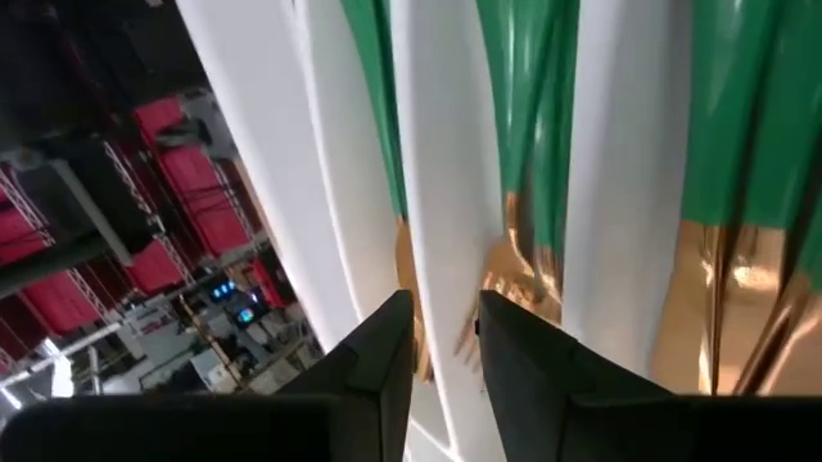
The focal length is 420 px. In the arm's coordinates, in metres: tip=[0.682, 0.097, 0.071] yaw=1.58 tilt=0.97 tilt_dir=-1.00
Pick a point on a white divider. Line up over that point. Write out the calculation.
White divider: pixel (437, 153)
Spot straight below the gripper: (575, 218)
Gap right in the image ≈ -0.048 m
Gap up in the image ≈ 0.007 m
Image right, in the arm's axes = (cos(yaw), sin(yaw)) = (cos(1.58), sin(1.58)) = (-0.009, 1.000)
Image up, in the arm's axes = (-sin(yaw), cos(yaw)) = (-1.000, -0.009)
Move = gap right × image right + gap up × image up = -0.048 × (-0.009, 1.000) + 0.007 × (-1.000, -0.009) = (-0.007, -0.048) m
Goal = tip + move = (0.682, 0.097) + (-0.007, -0.048) = (0.675, 0.049) m
Length of the move = √((-0.007)² + (-0.048)²) = 0.049 m
Lined up to begin with (within 0.02 m)? 0.049 ≥ 0.02, so no
